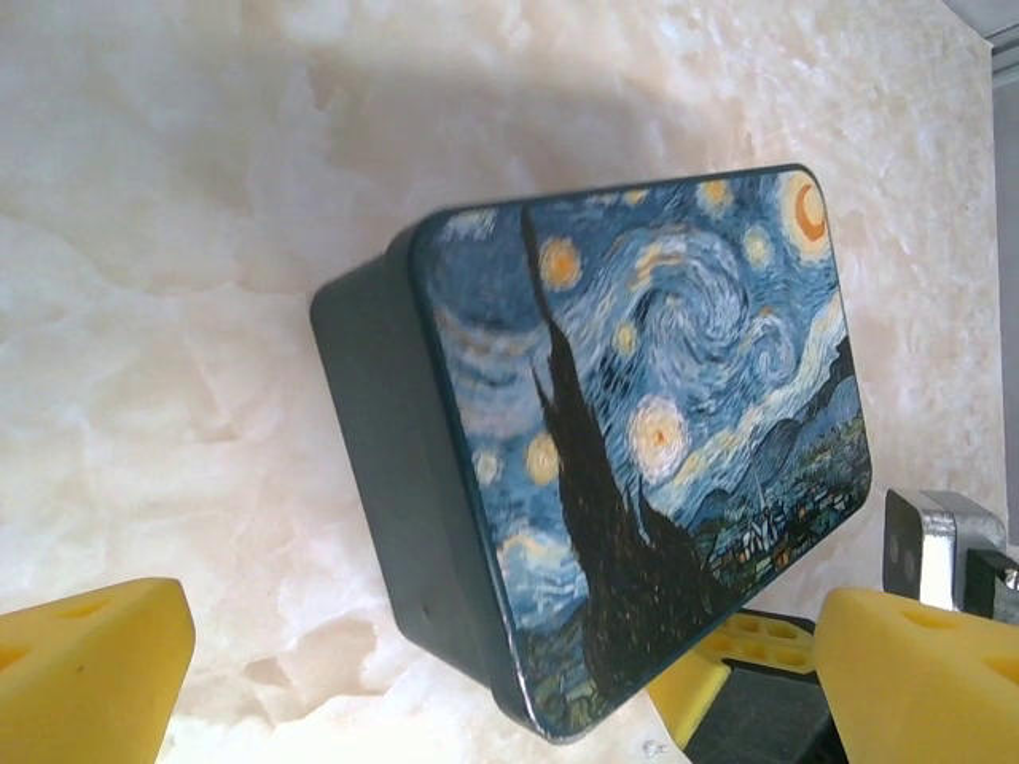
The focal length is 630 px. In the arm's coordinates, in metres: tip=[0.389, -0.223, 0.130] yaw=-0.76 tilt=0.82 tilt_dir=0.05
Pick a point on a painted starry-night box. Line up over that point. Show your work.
Painted starry-night box: at (596, 397)
Going straight down, the gripper lands at: (274, 533)
Gap right in the picture: about 0.054 m
Gap up in the picture: about 0.039 m
Picture right, in the arm's axes = (cos(yaw), sin(yaw)) = (cos(-0.76), sin(-0.76)) = (0.725, -0.689)
Picture up, in the arm's axes = (-sin(yaw), cos(yaw)) = (0.689, 0.725)
Move = gap right * picture right + gap up * picture up = 0.054 * (0.725, -0.689) + 0.039 * (0.689, 0.725) = (0.066, -0.009) m
Target = tip + move = (0.389, -0.223) + (0.066, -0.009) = (0.455, -0.232) m
Distance to move = sqrt(0.066^2 + (-0.009)^2) = 0.067 m
Lined up before the move (within 0.02 m)? 0.067 >= 0.02, so no
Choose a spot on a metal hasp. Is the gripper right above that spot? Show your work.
Metal hasp: at (946, 561)
Going straight down, the gripper lands at: (274, 533)
Gap right in the picture: about 0.171 m
Gap up in the picture: about -0.009 m
Picture right, in the arm's axes = (cos(yaw), sin(yaw)) = (cos(-0.76), sin(-0.76)) = (0.725, -0.689)
Picture up, in the arm's axes = (-sin(yaw), cos(yaw)) = (0.689, 0.725)
Move = gap right * picture right + gap up * picture up = 0.171 * (0.725, -0.689) + (-0.009) * (0.689, 0.725) = (0.118, -0.124) m
Target = tip + move = (0.389, -0.223) + (0.118, -0.124) = (0.507, -0.347) m
Distance to move = sqrt(0.118^2 + (-0.124)^2) = 0.171 m
Lined up (within 0.02 m)? 0.171 >= 0.02, so no
